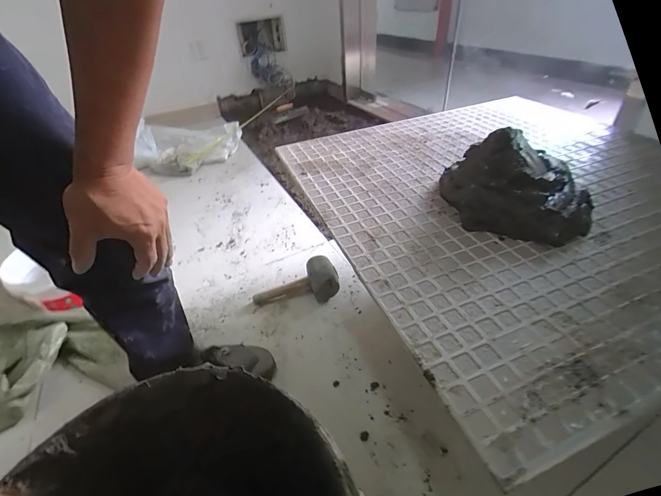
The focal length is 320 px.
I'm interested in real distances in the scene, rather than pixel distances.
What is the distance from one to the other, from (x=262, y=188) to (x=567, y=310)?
1.18 m

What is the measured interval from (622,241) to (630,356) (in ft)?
0.67

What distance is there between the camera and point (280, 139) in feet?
5.89

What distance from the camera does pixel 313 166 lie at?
0.74 metres

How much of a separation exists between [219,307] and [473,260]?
678mm

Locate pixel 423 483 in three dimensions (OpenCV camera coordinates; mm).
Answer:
(157, 398, 548)

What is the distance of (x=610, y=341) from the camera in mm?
356

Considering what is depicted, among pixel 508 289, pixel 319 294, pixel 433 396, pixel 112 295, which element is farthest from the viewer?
pixel 319 294

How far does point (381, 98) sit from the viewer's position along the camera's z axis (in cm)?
206.1

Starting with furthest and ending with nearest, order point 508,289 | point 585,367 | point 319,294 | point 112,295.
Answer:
point 319,294 > point 112,295 > point 508,289 > point 585,367

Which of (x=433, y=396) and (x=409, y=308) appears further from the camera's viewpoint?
(x=433, y=396)

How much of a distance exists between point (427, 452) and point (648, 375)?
38.3cm

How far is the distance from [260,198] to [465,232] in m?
0.95

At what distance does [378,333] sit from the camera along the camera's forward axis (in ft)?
2.56

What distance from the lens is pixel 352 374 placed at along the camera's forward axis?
27.74 inches

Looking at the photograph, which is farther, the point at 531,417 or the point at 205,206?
the point at 205,206

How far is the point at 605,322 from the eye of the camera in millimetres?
373

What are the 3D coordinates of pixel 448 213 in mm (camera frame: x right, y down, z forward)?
(205, -61, 563)

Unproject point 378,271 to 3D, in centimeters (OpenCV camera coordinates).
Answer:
(6.9, 3.4, 46.9)

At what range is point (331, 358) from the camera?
73.9cm

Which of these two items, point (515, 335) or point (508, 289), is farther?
point (508, 289)

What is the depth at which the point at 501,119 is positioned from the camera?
878mm

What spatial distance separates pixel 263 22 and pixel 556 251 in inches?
87.36
